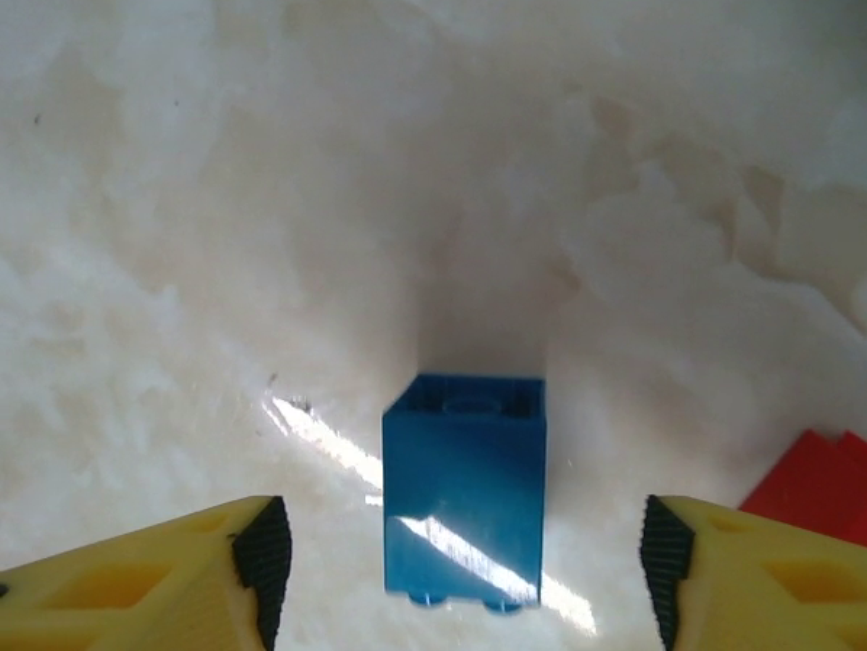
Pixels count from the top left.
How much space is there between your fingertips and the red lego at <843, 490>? Roughly 0.073 metres
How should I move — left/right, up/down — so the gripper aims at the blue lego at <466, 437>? Left by 0.000 metres, then up by 0.003 metres
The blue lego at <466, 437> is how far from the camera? Roughly 0.108 metres
